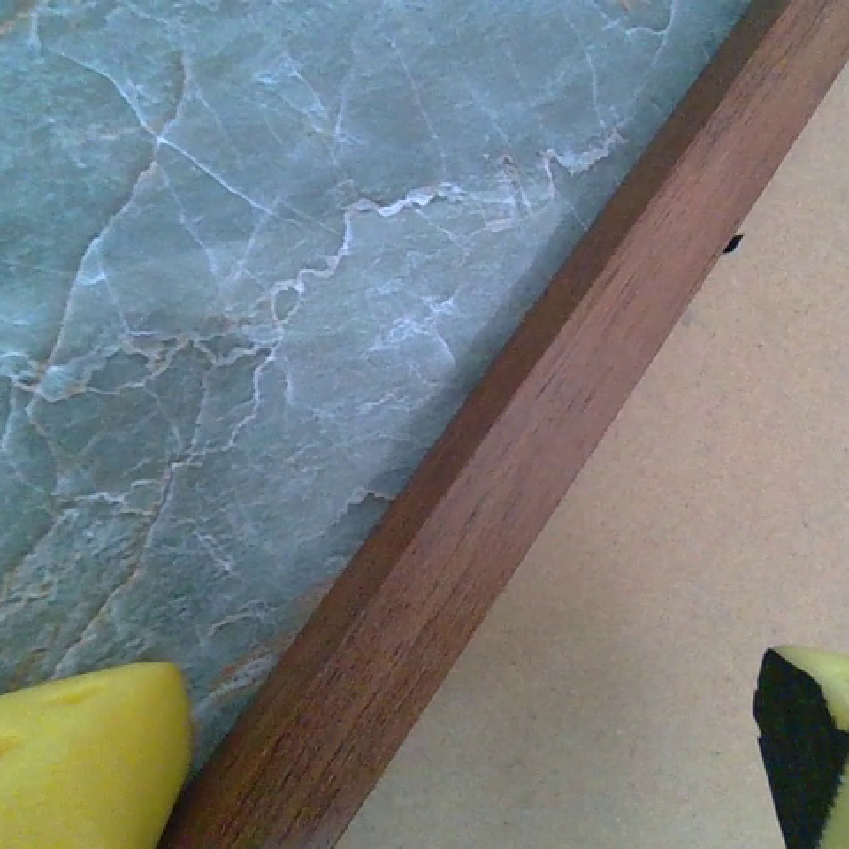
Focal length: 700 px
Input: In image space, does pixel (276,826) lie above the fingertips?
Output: no
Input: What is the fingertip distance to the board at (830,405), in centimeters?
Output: approx 9.2 cm
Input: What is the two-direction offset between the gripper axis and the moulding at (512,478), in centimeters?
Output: right: 0.5 cm, up: 2.5 cm
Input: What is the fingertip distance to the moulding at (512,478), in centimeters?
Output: approx 2.8 cm
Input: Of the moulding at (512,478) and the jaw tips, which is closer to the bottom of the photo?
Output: the jaw tips
